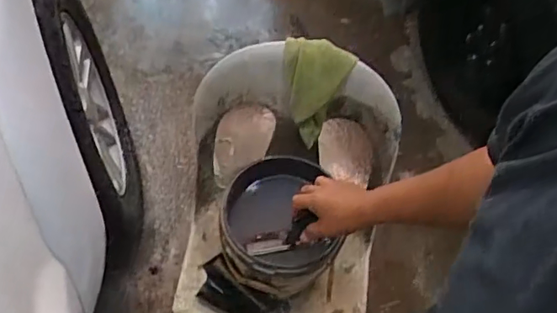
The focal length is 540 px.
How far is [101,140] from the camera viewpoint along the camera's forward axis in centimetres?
142.8

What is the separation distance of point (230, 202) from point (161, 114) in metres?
0.798

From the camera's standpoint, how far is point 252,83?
989 mm

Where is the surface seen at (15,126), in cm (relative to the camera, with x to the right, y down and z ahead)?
(-37.6, -4.3, 77.3)

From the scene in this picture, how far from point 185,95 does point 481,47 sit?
912mm

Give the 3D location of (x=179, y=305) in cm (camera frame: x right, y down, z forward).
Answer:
(-19.9, 29.9, 108.6)

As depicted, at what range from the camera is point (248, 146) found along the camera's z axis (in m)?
1.692

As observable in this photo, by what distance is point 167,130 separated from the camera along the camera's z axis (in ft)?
5.562

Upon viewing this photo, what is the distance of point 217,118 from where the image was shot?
0.984 m

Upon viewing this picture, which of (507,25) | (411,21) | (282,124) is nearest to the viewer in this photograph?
(282,124)

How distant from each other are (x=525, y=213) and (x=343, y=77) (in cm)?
62.8

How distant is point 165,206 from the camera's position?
1.593 meters

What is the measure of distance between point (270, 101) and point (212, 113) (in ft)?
0.375

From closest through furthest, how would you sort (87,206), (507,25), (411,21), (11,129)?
(11,129), (87,206), (507,25), (411,21)

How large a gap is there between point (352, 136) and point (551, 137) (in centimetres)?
99.7

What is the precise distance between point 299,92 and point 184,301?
0.488 meters

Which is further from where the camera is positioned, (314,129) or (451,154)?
(451,154)

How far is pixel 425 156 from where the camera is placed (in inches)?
69.09

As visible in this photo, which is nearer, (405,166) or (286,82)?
(286,82)

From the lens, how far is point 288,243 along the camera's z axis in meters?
1.009

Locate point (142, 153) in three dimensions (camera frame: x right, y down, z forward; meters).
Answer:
(-0.418, -0.009, 1.663)

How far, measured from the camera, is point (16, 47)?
743mm

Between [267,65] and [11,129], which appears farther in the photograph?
[267,65]
